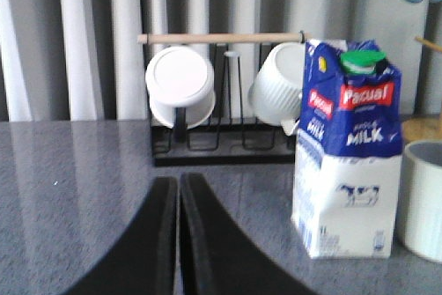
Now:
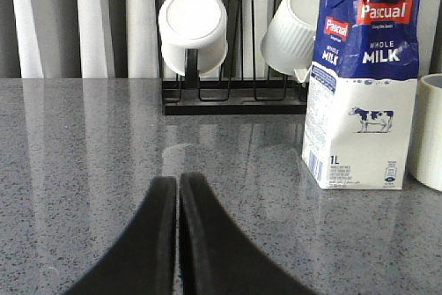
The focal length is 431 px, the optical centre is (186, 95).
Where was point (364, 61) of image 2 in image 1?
[349, 143]
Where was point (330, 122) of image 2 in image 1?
[318, 195]
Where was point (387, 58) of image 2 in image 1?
[371, 137]
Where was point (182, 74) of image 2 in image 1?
[171, 127]
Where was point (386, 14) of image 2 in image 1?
[368, 97]
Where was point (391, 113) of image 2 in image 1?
[377, 188]
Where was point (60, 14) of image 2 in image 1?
[48, 58]
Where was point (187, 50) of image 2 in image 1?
[175, 109]
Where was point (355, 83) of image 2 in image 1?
[340, 162]
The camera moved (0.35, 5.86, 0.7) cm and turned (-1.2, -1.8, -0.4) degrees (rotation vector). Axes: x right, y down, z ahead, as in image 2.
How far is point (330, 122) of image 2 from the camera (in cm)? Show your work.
Match in image 1: (318, 195)
Lens distortion: small
With the camera's turn undone = (318, 195) rotated by (1.2, 1.8, 0.4) degrees = (332, 187)
Disparity in y = 187 - 122 = 65 px
Pixels from centre = 187 - 95 = 92 px
Depth = (focal length * move down - pixels from centre * move ahead) / disparity = (431 * 5.86 - 92 * 0.7) / 65 = (2525.66 - 64.4) / 65 = 2461.26 / 65 = 37.9 cm
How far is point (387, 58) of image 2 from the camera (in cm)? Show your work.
Match in image 1: (371, 137)
Lens distortion: small
With the camera's turn undone = (371, 137) rotated by (1.2, 1.8, 0.4) degrees = (387, 130)
Disparity in y = 130 - 58 = 72 px
Pixels from centre = 130 - 95 = 35 px
Depth = (focal length * move down - pixels from centre * move ahead) / disparity = (431 * 5.86 - 35 * 0.7) / 72 = (2525.66 - 24.5) / 72 = 2501.16 / 72 = 34.7 cm
